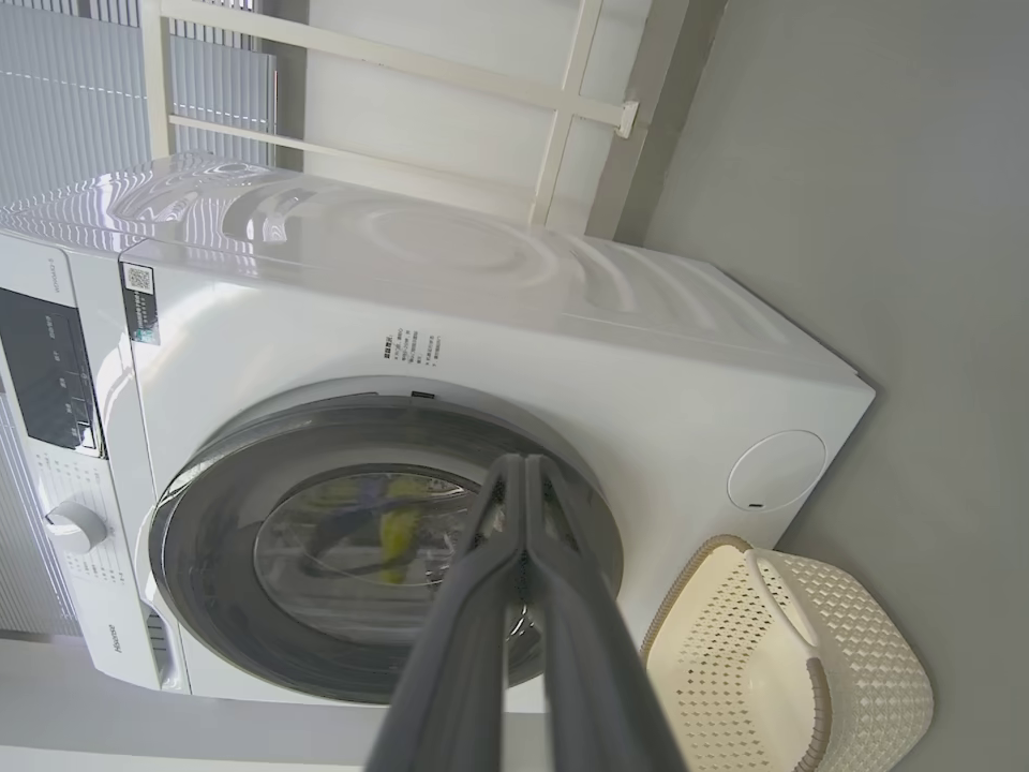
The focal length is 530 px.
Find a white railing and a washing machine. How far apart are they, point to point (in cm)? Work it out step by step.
White railing: pixel (558, 98), depth ≈ 107.4 cm
Washing machine: pixel (292, 339), depth ≈ 41.4 cm
Gap across the image ≈ 62.3 cm
Depth gap = 107.4 - 41.4 = 66.0 cm
Straight-line distance = √(gap across the image² + depth gap²) = √(62.3² + 66.0²) = 90.8 cm
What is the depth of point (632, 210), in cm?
109.8
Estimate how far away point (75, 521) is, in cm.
48.7
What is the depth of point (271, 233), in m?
0.47
